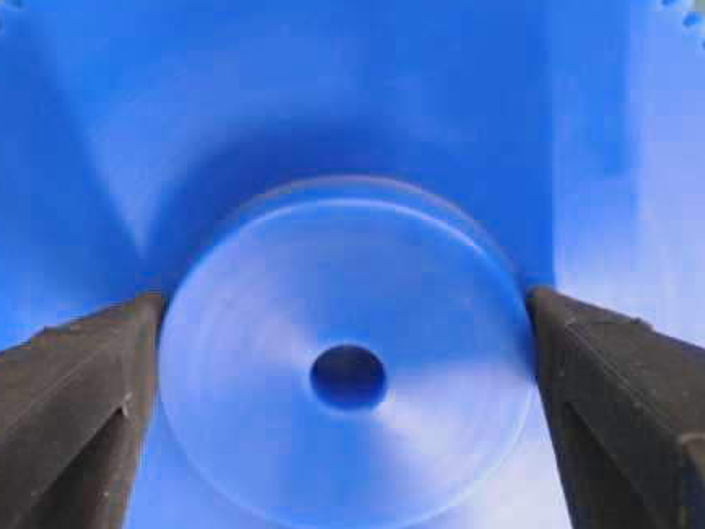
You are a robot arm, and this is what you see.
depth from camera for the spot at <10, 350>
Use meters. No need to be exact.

That's 0.13m.

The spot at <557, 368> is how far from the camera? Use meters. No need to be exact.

The depth is 0.14m.

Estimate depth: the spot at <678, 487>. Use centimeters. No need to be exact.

Maybe 10cm.

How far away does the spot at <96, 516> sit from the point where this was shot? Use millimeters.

Roughly 136mm.

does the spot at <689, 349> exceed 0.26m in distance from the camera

No.

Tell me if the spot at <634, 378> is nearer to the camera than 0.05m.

No.

